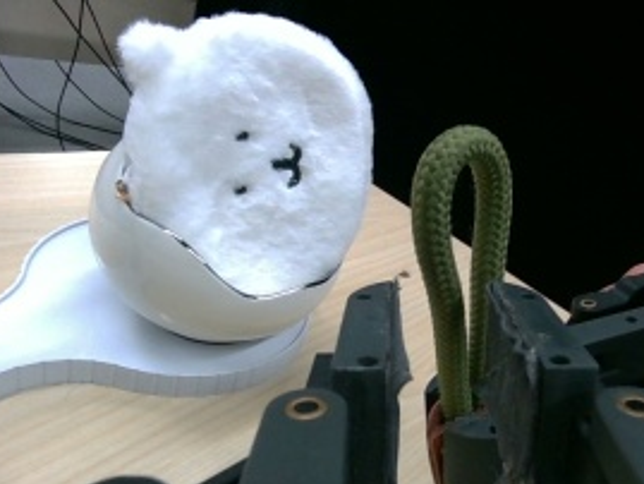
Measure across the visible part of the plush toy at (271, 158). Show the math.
Real size ≈ 12.4 cm
Edge pixels: (120, 144), (370, 168)
Size in pixels = sqrt((370 - 120)^2 + (168 - 144)^2) = 251 px
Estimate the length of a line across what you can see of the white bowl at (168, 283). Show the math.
Real size ≈ 11.3 cm
Edge pixels: (91, 205), (291, 324)
Size in pixels = sqrt((291 - 91)^2 + (324 - 205)^2) = 233 px
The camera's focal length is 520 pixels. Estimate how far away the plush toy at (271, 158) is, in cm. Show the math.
Distance = focal length * real size / size in pixels = 520 * 12.4 / 251 = 25.7 cm
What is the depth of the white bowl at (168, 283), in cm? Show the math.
Distance = focal length * real size / size in pixels = 520 * 11.3 / 233 = 25.2 cm
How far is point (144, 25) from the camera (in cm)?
22.6
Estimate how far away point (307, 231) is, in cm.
28.2
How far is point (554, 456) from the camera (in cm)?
7.3
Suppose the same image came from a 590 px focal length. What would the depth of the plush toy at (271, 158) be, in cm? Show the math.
Distance = focal length * real size / size in pixels = 590 * 12.4 / 251 = 29.1 cm
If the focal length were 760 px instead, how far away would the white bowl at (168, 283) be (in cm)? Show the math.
Distance = focal length * real size / size in pixels = 760 * 11.3 / 233 = 36.9 cm
